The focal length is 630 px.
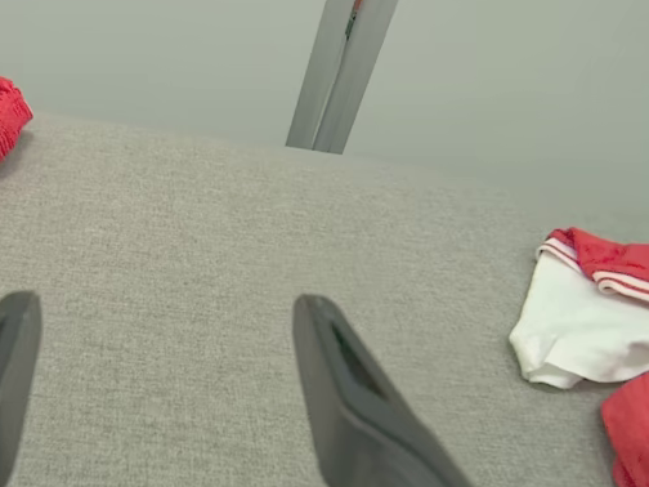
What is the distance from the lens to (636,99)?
34.67 inches

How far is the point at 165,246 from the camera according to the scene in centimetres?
30.9

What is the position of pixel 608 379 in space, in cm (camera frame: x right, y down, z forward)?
(12.0, 6.0, 31.3)

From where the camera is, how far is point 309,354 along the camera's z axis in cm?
10.0

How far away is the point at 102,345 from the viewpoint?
0.785 ft

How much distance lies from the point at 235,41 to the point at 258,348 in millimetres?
543

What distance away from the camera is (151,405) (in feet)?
0.735

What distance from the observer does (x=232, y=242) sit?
13.02 inches

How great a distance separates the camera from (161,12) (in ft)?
2.273

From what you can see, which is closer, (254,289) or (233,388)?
(233,388)

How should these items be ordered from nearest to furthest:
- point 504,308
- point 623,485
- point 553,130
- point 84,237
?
point 623,485
point 84,237
point 504,308
point 553,130

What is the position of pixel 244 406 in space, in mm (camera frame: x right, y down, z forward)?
(-30, 62, 240)

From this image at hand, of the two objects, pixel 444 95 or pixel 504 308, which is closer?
pixel 504 308

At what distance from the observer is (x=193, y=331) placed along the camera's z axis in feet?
0.866

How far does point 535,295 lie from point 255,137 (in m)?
0.495

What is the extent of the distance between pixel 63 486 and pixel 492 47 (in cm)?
73.8

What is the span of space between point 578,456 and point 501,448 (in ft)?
0.108

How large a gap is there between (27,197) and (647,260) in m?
0.329

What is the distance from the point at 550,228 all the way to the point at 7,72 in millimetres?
583

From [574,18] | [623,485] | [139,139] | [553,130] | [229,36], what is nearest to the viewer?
[623,485]

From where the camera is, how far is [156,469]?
0.669 feet

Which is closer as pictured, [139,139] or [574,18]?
[139,139]

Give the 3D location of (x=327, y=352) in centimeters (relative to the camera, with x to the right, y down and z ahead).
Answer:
(0.0, 1.6, 9.6)
